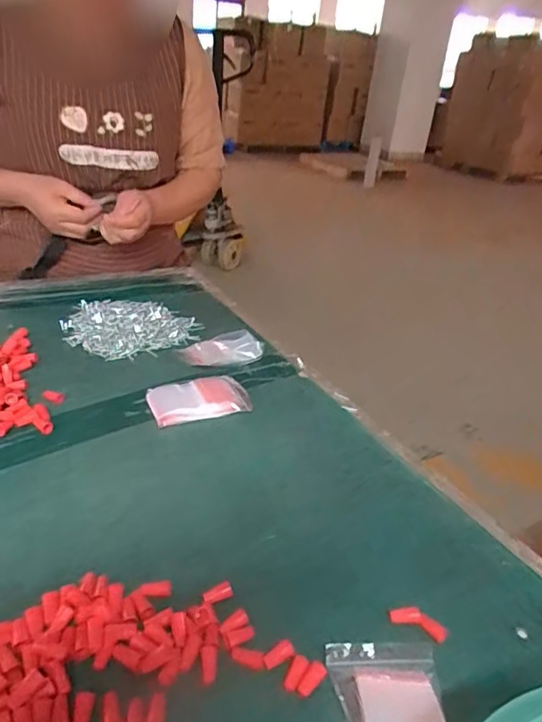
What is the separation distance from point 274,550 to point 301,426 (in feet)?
0.599

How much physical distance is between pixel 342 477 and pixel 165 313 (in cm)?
41.5

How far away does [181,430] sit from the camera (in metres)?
0.604

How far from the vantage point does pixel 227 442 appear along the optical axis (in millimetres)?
595

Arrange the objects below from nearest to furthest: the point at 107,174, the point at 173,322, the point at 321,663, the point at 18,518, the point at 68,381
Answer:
1. the point at 321,663
2. the point at 18,518
3. the point at 68,381
4. the point at 173,322
5. the point at 107,174

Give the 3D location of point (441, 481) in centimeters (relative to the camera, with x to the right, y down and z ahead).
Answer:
(18.6, 13.2, 59.3)

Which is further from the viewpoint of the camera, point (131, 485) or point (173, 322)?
point (173, 322)

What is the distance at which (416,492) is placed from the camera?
1.822 feet

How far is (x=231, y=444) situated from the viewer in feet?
1.950

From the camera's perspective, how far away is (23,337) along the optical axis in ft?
2.361

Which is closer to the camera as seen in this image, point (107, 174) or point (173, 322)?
point (173, 322)

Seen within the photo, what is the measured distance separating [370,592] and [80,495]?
0.270 metres

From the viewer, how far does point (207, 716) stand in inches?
13.46

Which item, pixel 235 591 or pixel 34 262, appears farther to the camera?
pixel 34 262

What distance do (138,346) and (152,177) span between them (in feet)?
1.374

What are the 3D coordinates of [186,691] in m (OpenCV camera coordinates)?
(-0.054, 0.215, 0.353)

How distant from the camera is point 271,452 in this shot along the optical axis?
584mm

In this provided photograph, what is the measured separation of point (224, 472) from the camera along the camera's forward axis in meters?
0.552

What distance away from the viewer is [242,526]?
0.495 metres

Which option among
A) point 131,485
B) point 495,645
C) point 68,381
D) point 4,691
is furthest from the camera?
point 68,381

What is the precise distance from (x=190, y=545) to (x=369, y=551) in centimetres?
15.9

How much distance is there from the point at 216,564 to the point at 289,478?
127mm

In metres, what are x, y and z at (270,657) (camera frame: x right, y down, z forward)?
(0.000, 0.205, 0.376)
